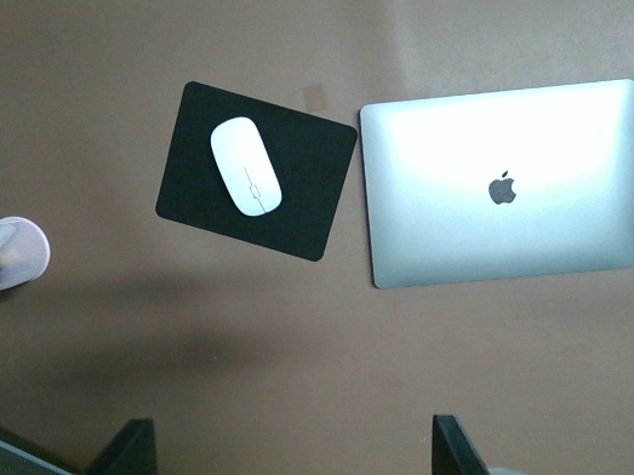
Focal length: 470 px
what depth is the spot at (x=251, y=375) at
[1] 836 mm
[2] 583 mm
2
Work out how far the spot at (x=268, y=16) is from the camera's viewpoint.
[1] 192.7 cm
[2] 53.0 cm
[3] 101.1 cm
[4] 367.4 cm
2
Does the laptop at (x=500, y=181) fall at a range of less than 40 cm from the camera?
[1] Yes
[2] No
2
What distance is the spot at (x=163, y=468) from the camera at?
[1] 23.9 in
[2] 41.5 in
1
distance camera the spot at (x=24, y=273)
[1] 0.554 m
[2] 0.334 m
1
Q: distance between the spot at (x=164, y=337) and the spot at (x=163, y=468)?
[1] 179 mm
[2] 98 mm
1
